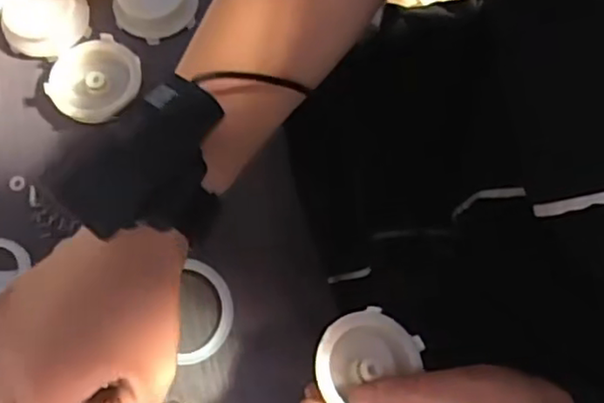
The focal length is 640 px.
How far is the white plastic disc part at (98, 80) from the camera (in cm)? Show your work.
Edges: (58, 112), (130, 49)
Actual size ≈ 5.9 cm
Size in pixels = √((130 - 58)² + (112 - 49)²) = 96 px
Depth = focal length × actual size / size in pixels = 640 × 5.9 / 96 = 39.3 cm
